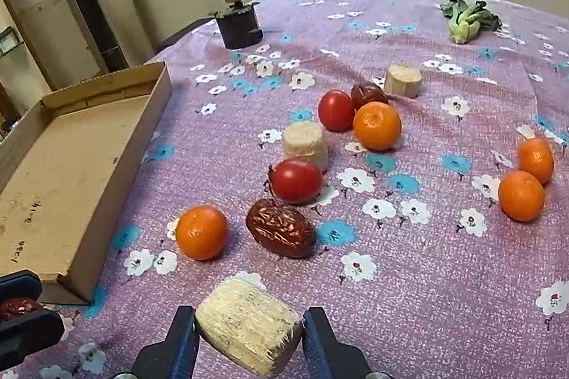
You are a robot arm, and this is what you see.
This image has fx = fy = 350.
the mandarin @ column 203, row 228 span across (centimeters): 3
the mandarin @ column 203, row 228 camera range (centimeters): 21
